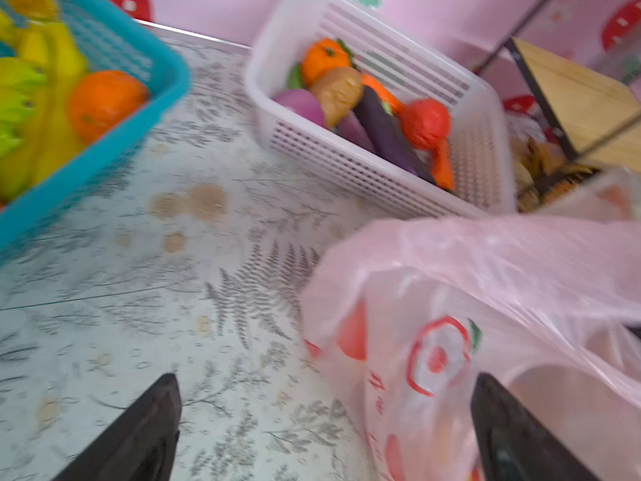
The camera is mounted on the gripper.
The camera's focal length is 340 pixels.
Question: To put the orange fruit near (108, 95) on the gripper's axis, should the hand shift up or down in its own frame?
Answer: You'd move up.

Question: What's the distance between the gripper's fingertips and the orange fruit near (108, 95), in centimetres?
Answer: About 30.9cm from the orange fruit near (108, 95).

